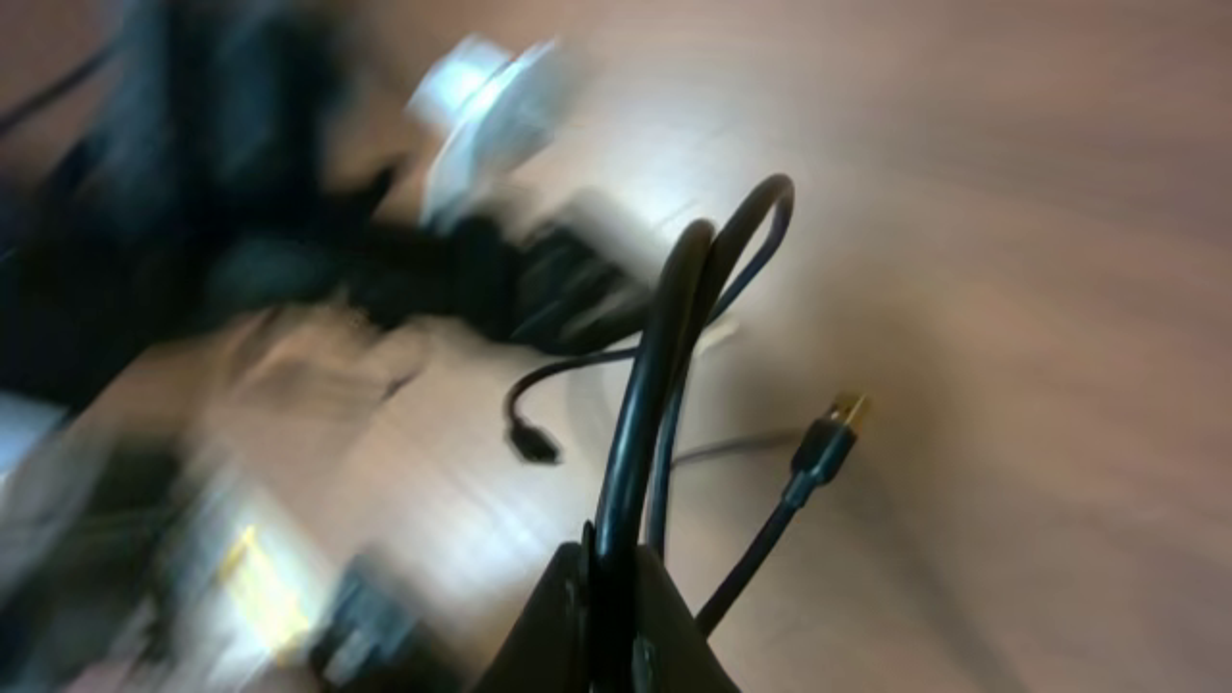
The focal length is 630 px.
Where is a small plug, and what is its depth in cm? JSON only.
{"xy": [528, 439], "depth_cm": 54.0}
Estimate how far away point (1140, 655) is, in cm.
32.1
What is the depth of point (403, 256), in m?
0.25
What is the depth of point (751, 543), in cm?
41.4
